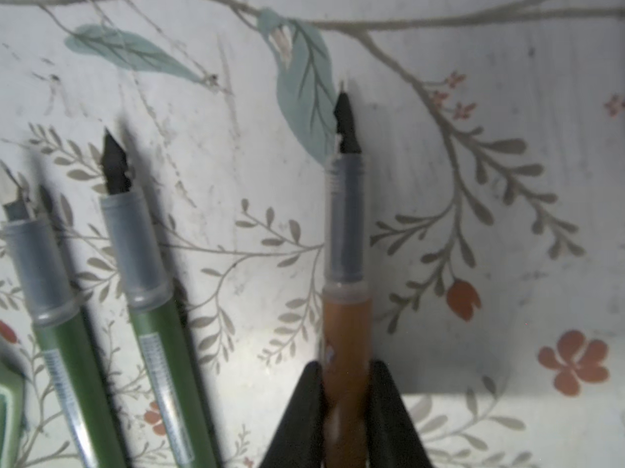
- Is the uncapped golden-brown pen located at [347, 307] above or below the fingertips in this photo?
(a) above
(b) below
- (a) above
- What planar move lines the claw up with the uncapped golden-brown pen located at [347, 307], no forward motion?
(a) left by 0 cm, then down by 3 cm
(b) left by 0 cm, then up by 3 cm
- (b) left by 0 cm, then up by 3 cm
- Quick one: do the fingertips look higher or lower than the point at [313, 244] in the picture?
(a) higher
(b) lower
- (b) lower
